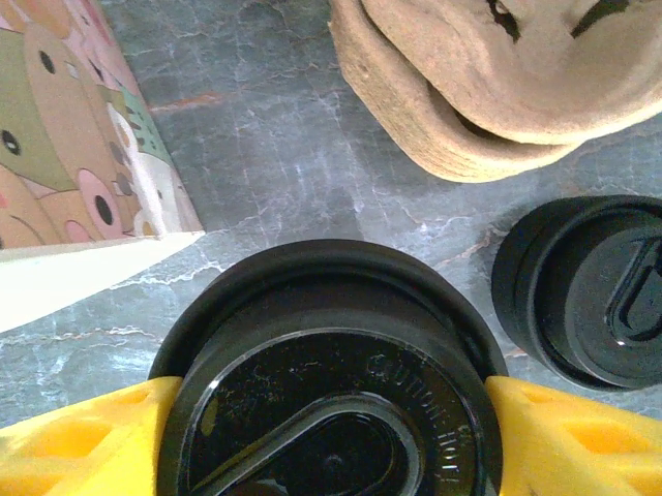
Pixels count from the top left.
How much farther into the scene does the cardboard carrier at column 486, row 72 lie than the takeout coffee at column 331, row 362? Approximately 3.7 centimeters.
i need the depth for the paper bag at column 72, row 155 Approximately 10.8 centimeters.
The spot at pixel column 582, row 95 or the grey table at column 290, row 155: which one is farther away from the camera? The grey table at column 290, row 155.
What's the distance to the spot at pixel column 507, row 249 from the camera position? Approximately 20.0 centimeters.
